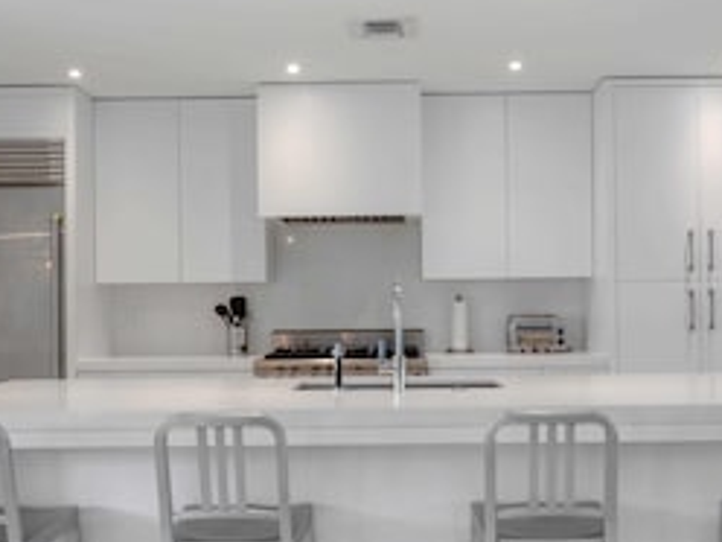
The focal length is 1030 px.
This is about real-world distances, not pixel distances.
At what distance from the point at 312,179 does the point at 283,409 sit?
9.46 ft

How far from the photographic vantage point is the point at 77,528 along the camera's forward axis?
306 centimetres

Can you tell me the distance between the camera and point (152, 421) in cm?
288

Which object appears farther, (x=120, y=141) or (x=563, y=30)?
(x=120, y=141)

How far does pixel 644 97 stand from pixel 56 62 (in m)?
3.02

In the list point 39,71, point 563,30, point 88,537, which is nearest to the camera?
point 88,537

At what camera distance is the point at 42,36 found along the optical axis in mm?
4683

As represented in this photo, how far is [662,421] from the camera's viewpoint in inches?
111

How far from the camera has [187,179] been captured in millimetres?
5925

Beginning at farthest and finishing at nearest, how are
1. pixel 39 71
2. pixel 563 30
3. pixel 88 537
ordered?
pixel 39 71 → pixel 563 30 → pixel 88 537

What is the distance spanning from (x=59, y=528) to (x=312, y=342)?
3265 mm

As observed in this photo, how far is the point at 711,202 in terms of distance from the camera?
5.39m

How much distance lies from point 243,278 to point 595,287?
199cm

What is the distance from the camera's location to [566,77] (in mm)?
5444

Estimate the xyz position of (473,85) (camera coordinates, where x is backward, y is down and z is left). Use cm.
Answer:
(-568, -102, -63)

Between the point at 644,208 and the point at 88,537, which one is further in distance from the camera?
the point at 644,208

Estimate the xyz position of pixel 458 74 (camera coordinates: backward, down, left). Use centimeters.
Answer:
(-542, -103, -52)

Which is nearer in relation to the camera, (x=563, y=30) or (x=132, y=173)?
(x=563, y=30)

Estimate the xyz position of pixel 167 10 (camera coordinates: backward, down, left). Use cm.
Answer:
(-425, -105, 78)

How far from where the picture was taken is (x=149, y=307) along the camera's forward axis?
628cm

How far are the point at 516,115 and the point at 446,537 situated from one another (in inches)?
125

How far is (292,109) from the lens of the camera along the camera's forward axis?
5612 millimetres

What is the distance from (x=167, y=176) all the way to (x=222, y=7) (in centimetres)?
189
